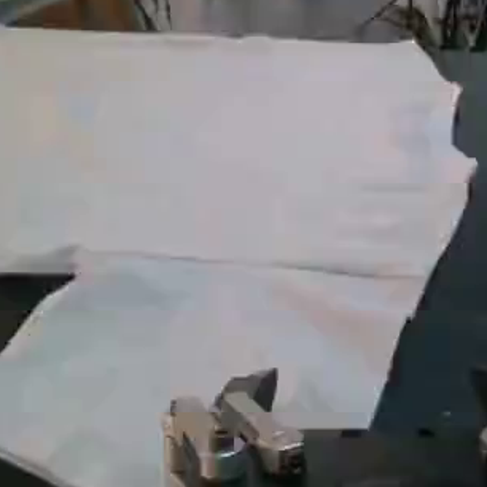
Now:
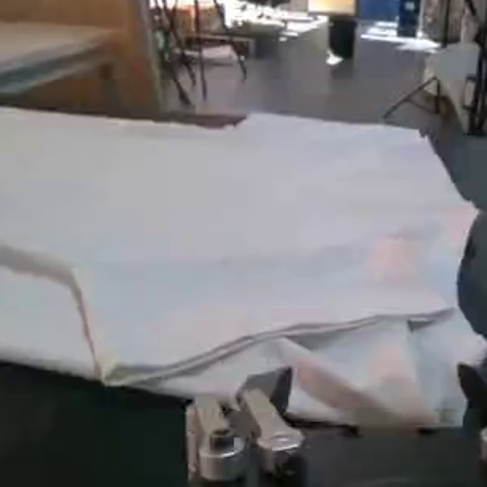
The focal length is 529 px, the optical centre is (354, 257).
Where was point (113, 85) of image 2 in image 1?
[90, 13]
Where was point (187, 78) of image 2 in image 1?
[149, 1]
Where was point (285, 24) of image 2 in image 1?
out of view
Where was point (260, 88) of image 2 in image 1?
[225, 8]
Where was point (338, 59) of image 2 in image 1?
out of view
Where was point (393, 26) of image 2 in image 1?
out of view
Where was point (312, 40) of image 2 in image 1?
out of view
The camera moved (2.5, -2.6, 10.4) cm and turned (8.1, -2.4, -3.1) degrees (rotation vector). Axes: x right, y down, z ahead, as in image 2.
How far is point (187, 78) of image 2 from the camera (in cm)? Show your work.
In image 1: (149, 1)
Lens distortion: small
With the camera's turn undone = (149, 1) rotated by (-8.1, 2.4, 3.1) degrees = (196, 82)
Parallax in x = 196 − 187 = 9 px, too small to triangulate
Estimated depth ≈ 422.3 cm
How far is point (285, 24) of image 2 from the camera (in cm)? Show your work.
In image 1: out of view, so can't triangulate
Estimated depth ≈ 606.0 cm
